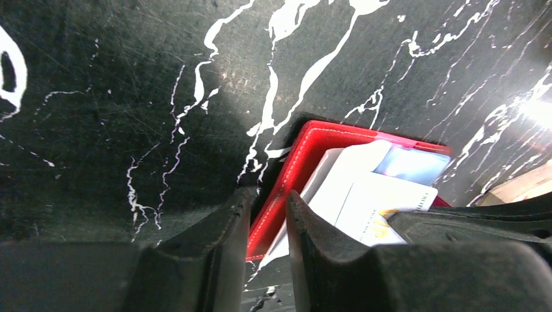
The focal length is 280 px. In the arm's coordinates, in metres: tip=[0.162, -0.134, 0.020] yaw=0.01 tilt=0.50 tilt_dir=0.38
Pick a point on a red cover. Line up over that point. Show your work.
Red cover: at (325, 136)
Going straight down, the gripper lands at: (262, 185)
Gap right in the image ~ 0.033 m
Gap up in the image ~ 0.026 m
Image right, in the arm's axes = (cos(yaw), sin(yaw)) = (cos(0.01), sin(0.01)) = (1.000, 0.010)
Image up, in the arm's axes = (-sin(yaw), cos(yaw)) = (-0.010, 1.000)
Move = gap right * image right + gap up * image up = 0.033 * (1.000, 0.010) + 0.026 * (-0.010, 1.000) = (0.033, 0.026) m
Target = tip + move = (0.162, -0.134) + (0.033, 0.026) = (0.195, -0.108) m
Distance to move = sqrt(0.033**2 + 0.026**2) = 0.042 m
Lined up already (within 0.02 m)? 0.042 >= 0.02, so no
